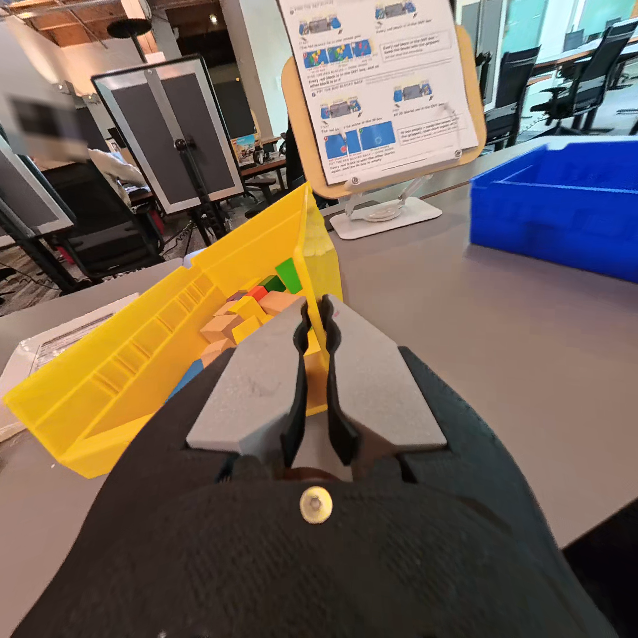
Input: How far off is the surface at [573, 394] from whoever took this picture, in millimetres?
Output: 230
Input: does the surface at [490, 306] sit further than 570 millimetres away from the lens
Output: no
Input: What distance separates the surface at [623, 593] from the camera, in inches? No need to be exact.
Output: 8
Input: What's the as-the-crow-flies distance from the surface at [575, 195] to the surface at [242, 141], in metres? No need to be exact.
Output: 2.75
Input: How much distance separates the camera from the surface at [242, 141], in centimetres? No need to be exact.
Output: 242
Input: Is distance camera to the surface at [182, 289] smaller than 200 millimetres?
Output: no
